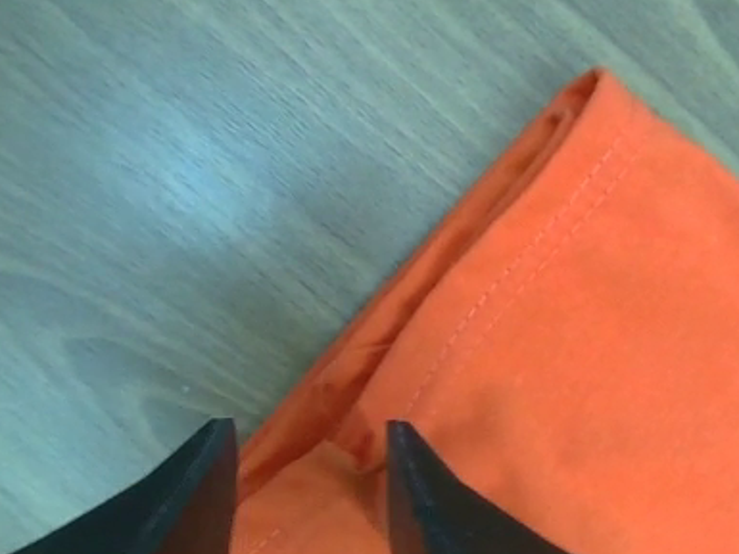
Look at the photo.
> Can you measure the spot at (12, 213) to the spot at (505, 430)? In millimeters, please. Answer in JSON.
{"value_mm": 133}
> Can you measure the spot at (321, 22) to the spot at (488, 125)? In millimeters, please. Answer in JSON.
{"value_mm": 48}
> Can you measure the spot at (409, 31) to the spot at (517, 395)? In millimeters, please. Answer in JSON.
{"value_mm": 94}
